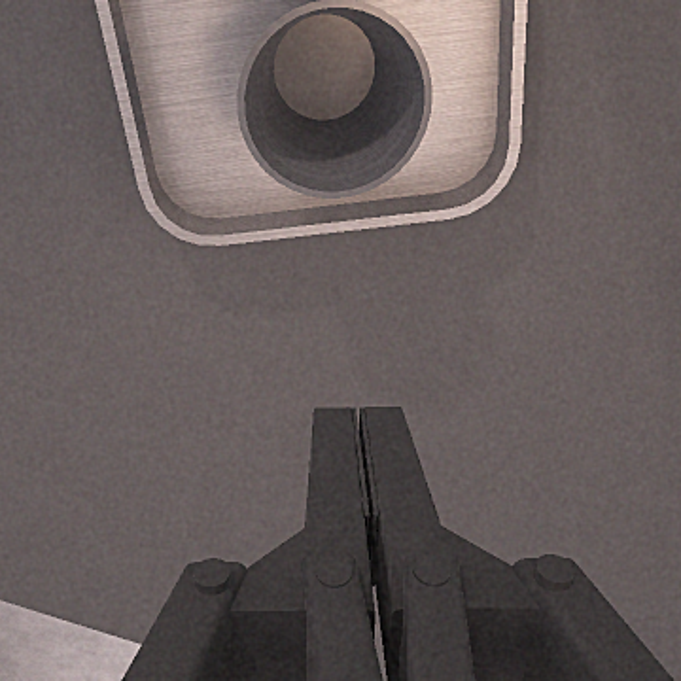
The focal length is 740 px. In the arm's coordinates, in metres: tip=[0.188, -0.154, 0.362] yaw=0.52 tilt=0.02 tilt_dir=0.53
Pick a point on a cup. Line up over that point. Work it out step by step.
Cup: pixel (333, 99)
Going straight down, the gripper lands at: (303, 86)
Offset right in the image ≈ 0.015 m
Offset up in the image ≈ -0.006 m
Image right, in the arm's axes = (cos(yaw), sin(yaw)) = (cos(0.52), sin(0.52)) = (0.868, 0.497)
Image up, in the arm's axes = (-sin(yaw), cos(yaw)) = (-0.497, 0.868)
Move = offset right · image right + offset up · image up = 0.015 · (0.868, 0.497) + (-0.006) · (-0.497, 0.868) = (0.016, 0.002) m
Target = tip + move = (0.188, -0.154) + (0.016, 0.002) = (0.204, -0.152) m
Length of the move = √(0.016² + 0.002²) = 0.016 m
Already lined up (within 0.02 m)? 0.016 < 0.02, so yes
